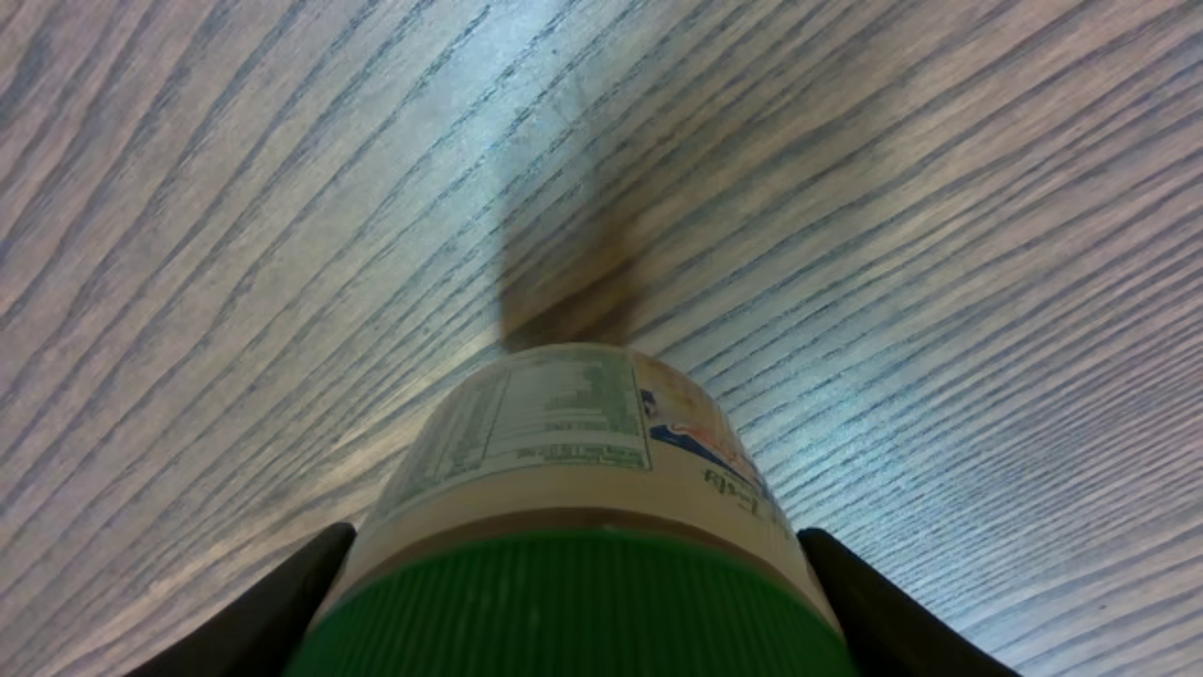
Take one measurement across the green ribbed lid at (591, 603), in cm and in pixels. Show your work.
Real span ≈ 5.0 cm
Endpoints: (344, 603), (799, 603)
Span in pixels = 799 - 344 = 455 px
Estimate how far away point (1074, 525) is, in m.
0.18
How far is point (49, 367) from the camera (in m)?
0.17
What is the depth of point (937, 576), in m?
0.19
